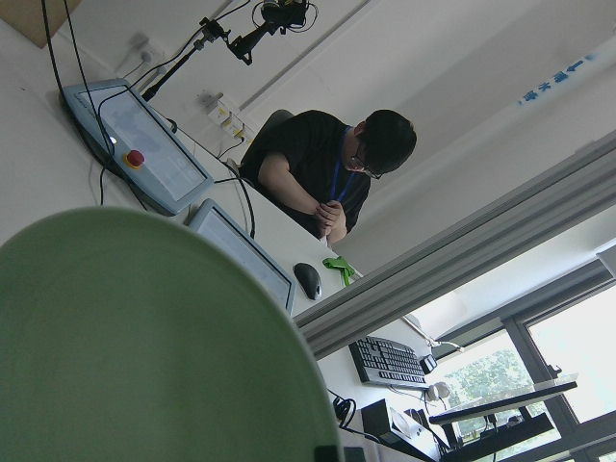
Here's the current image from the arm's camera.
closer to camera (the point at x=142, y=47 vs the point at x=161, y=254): the point at x=161, y=254
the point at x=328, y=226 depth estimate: 1.6 m
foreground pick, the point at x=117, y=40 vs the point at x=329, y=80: the point at x=117, y=40
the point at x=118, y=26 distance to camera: 2.0 m
